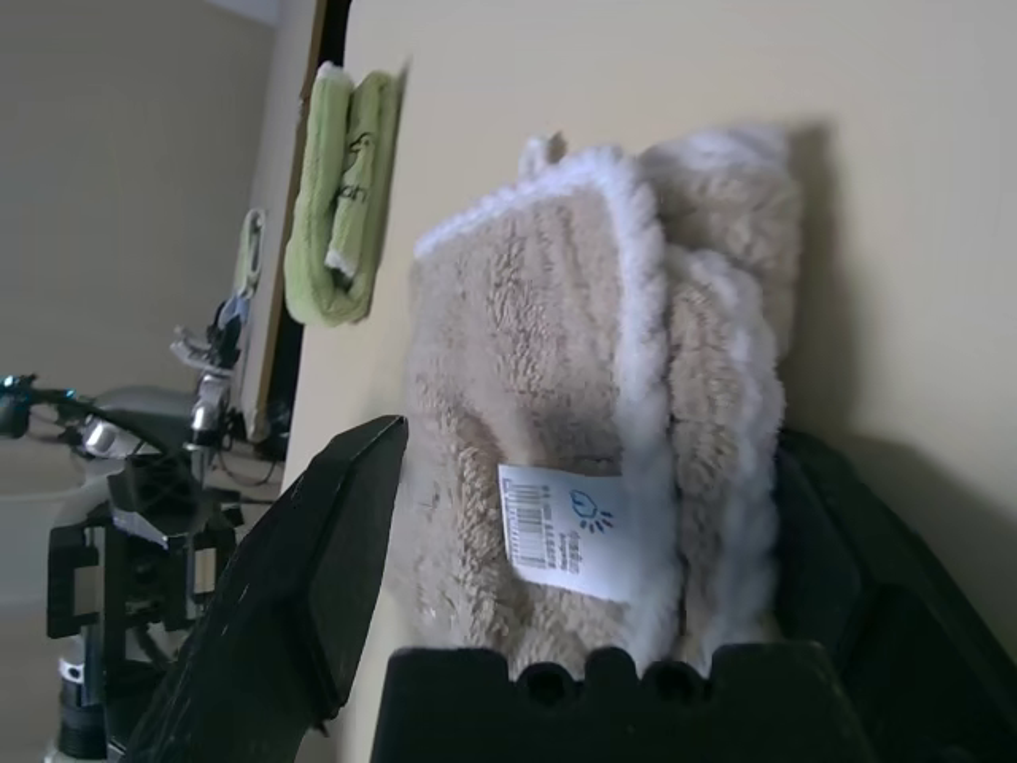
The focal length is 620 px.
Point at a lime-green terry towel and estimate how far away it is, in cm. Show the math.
Position in the image: (334, 247)
Edges: (321, 322), (359, 87)
Size in the image = sqrt((359 - 321)^2 + (322 - 87)^2) = 238 px
Real size ≈ 15.9 cm
Distance = focal length * real size / size in the image = 620 * 15.9 / 238 = 41.4 cm
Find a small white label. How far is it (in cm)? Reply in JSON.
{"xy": [569, 539], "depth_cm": 13.1}
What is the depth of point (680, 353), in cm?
11.2
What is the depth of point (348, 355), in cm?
47.1
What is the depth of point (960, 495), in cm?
9.2
